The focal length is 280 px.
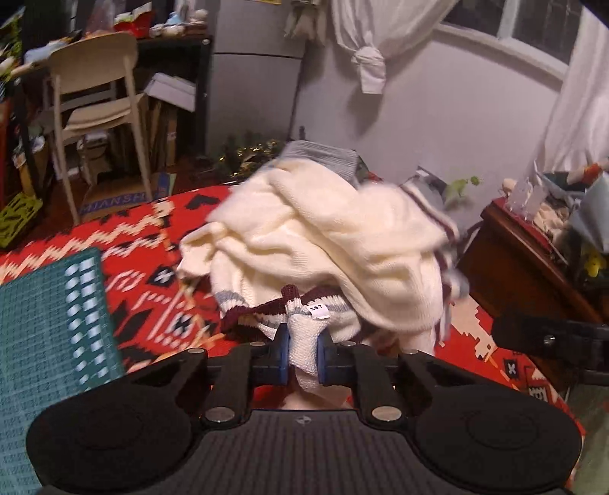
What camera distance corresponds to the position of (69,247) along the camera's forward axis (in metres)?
0.24

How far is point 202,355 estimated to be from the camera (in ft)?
0.29

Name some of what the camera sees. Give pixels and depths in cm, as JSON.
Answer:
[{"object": "sweater", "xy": [323, 243], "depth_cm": 19.3}]

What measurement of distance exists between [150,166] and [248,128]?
1.829ft

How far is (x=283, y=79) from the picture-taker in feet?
4.14

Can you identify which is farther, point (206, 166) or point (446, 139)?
point (206, 166)

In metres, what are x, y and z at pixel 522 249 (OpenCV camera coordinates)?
(0.465, -0.036, 0.474)

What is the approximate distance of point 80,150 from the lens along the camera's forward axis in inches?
38.74

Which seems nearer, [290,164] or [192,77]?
[290,164]

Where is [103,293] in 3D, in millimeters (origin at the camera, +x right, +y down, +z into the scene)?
(-183, 24, 208)

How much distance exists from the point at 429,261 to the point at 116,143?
59.66 inches

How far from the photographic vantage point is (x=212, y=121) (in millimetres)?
1230

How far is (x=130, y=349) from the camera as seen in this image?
18.1 cm

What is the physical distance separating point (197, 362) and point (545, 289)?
26.31 inches

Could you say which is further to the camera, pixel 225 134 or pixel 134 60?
pixel 225 134

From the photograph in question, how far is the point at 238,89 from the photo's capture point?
1.18m

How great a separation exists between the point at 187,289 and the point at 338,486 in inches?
8.77

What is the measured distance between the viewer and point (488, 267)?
1.880 ft
